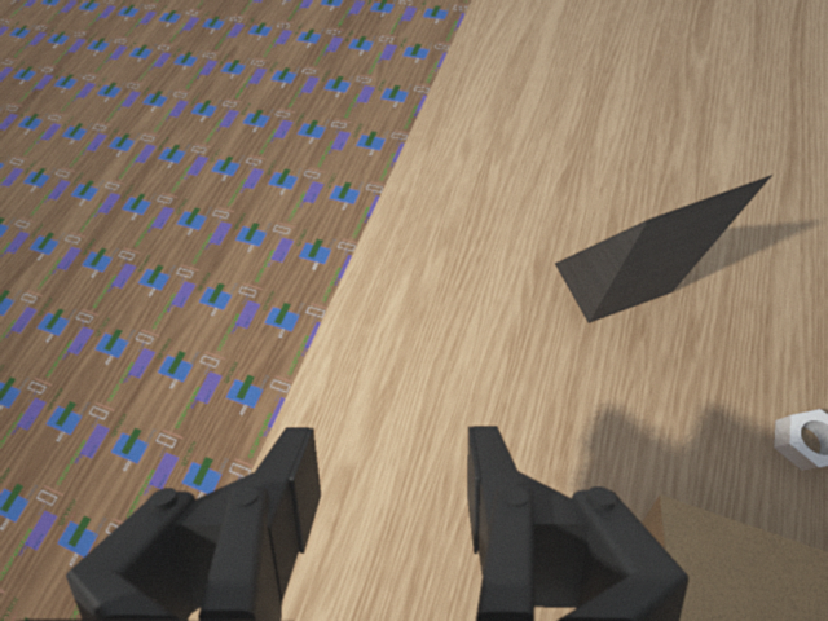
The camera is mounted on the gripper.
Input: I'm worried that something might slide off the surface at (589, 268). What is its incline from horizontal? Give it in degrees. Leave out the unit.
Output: 90
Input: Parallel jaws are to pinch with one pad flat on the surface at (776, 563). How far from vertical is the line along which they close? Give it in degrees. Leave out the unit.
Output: 34
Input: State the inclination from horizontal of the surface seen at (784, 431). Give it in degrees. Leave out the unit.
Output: 88
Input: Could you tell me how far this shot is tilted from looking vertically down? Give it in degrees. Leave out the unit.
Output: 26
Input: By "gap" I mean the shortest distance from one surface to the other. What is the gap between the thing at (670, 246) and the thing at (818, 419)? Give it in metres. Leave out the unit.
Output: 0.09
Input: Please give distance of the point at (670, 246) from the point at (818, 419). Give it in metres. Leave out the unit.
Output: 0.12
